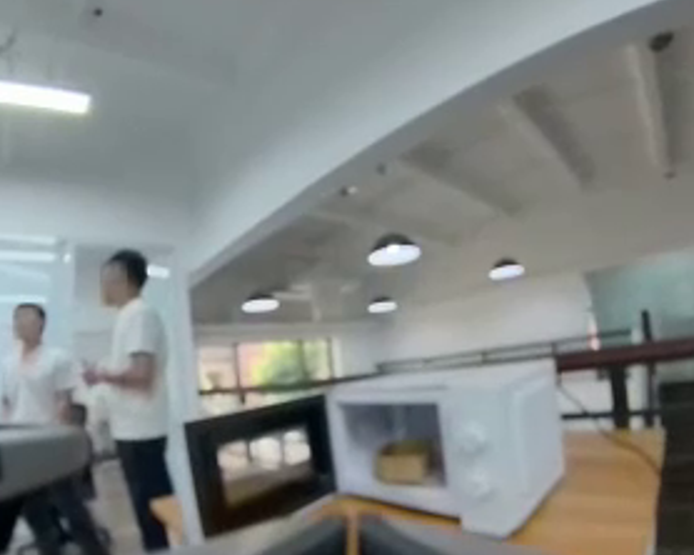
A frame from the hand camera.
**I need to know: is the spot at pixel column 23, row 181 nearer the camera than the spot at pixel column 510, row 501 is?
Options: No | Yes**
No

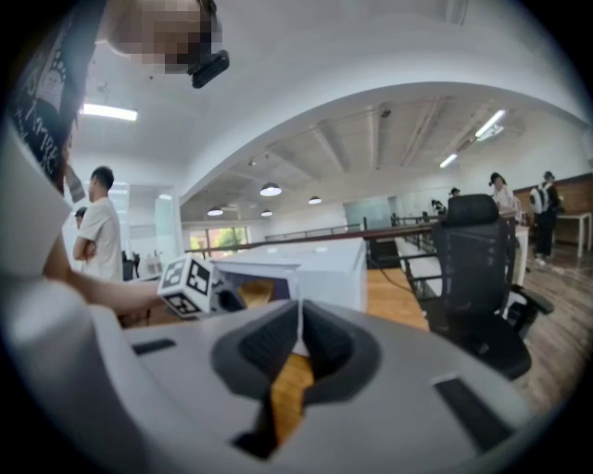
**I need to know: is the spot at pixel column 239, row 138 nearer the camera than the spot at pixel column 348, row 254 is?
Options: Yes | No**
No

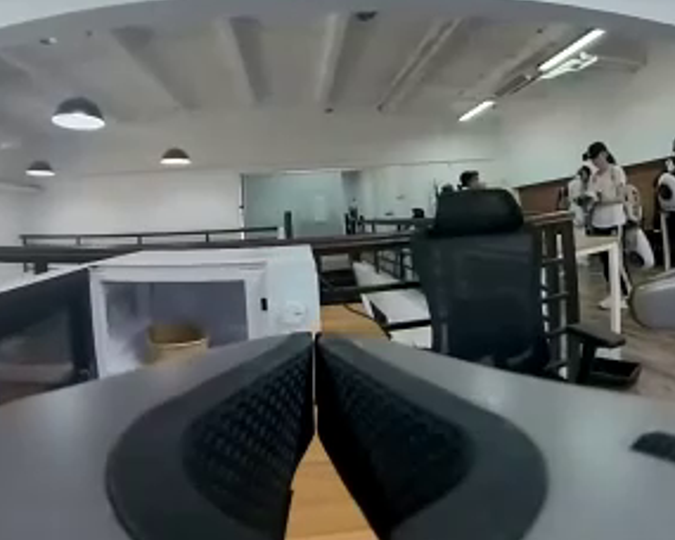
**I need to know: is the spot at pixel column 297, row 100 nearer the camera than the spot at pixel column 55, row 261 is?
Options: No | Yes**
No

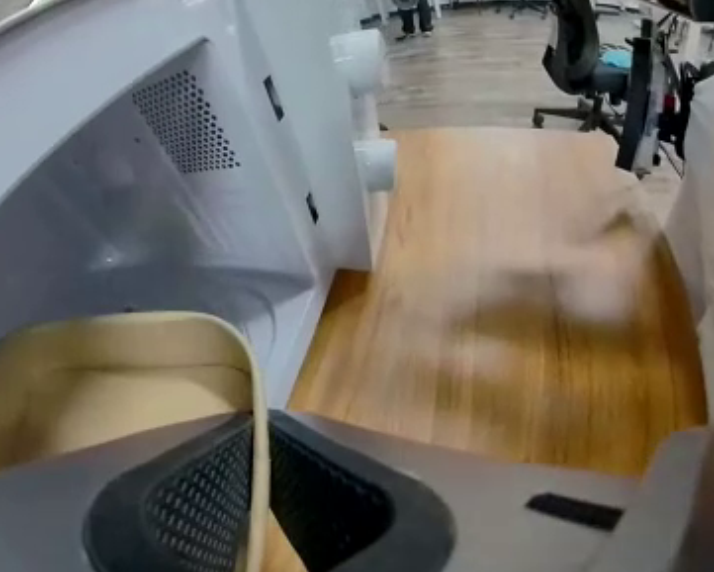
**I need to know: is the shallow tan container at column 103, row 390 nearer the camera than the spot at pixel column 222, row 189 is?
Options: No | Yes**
Yes

